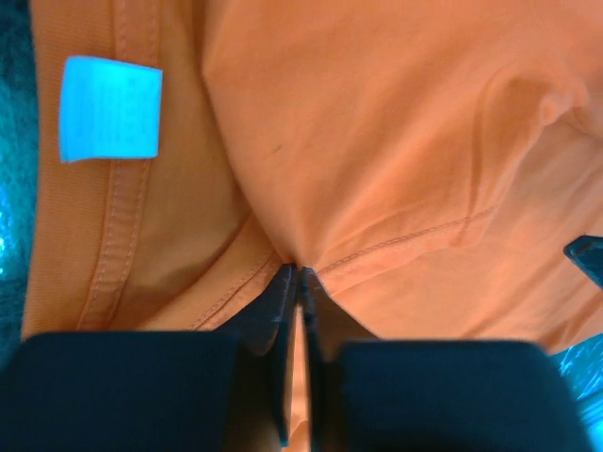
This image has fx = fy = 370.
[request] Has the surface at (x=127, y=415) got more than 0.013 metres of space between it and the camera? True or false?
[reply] True
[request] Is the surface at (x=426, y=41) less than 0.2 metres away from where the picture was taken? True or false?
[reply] True
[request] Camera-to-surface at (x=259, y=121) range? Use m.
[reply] 0.126
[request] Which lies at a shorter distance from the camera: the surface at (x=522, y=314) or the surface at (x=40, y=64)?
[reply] surface at (x=40, y=64)
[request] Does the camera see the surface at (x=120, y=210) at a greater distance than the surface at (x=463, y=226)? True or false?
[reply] False
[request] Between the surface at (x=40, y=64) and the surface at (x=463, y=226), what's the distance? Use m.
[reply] 0.179
